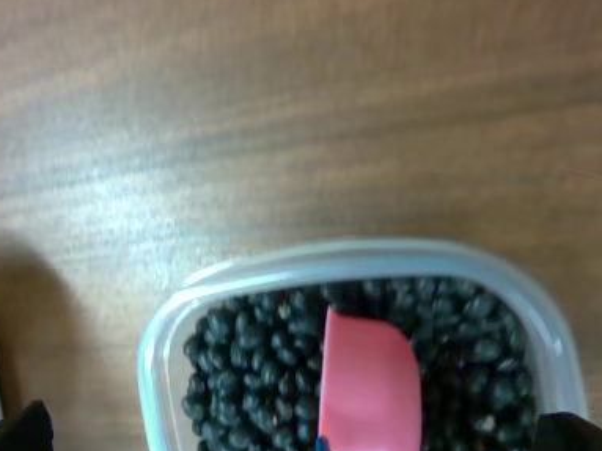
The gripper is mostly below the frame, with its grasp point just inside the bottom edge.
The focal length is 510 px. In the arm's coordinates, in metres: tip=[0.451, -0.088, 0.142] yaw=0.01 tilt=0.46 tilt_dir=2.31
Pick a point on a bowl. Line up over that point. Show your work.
Bowl: at (365, 258)
Where the gripper would land: (379, 329)
Gap right in the image: about -0.005 m
Gap up in the image: about 0.025 m
Image right, in the arm's axes = (cos(yaw), sin(yaw)) = (cos(0.01), sin(0.01)) = (1.000, 0.010)
Image up, in the arm's axes = (-sin(yaw), cos(yaw)) = (-0.010, 1.000)
Move = gap right * image right + gap up * image up = -0.005 * (1.000, 0.010) + 0.025 * (-0.010, 1.000) = (-0.005, 0.025) m
Target = tip + move = (0.451, -0.088) + (-0.005, 0.025) = (0.446, -0.063) m
Length of the move = sqrt((-0.005)^2 + 0.025^2) = 0.025 m
Lined up before moving (within 0.02 m)? 0.025 >= 0.02, so no
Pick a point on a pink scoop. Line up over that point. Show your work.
Pink scoop: at (370, 393)
Where the gripper would land: (379, 329)
Gap right in the image: about 0.001 m
Gap up in the image: about -0.016 m
Image right, in the arm's axes = (cos(yaw), sin(yaw)) = (cos(0.01), sin(0.01)) = (1.000, 0.010)
Image up, in the arm's axes = (-sin(yaw), cos(yaw)) = (-0.010, 1.000)
Move = gap right * image right + gap up * image up = 0.001 * (1.000, 0.010) + (-0.016) * (-0.010, 1.000) = (0.001, -0.016) m
Target = tip + move = (0.451, -0.088) + (0.001, -0.016) = (0.452, -0.104) m
Length of the move = sqrt(0.001^2 + (-0.016)^2) = 0.016 m
Lined up before moving (within 0.02 m)? 0.016 < 0.02, so yes
